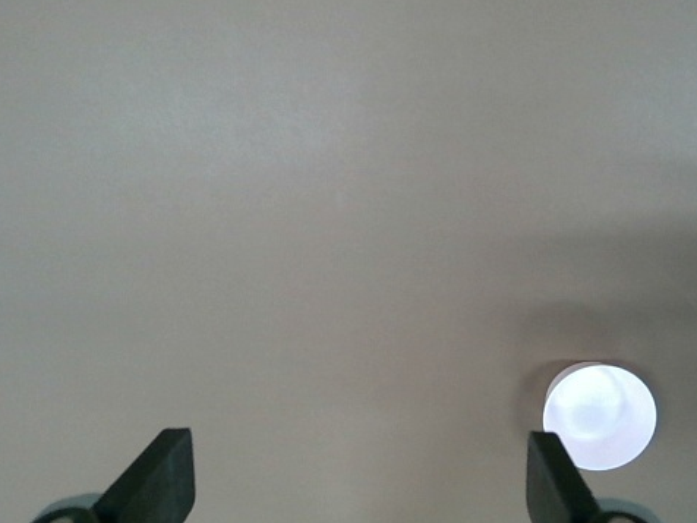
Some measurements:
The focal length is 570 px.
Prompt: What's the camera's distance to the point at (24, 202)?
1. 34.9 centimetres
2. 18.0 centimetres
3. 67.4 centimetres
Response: 3.

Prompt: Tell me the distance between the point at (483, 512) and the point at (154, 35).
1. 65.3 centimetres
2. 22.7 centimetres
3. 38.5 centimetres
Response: 1.

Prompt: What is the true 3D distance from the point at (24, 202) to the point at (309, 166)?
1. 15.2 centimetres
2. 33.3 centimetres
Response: 2.

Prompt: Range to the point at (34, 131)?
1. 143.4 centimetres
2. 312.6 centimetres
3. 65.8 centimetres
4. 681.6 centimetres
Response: 3.

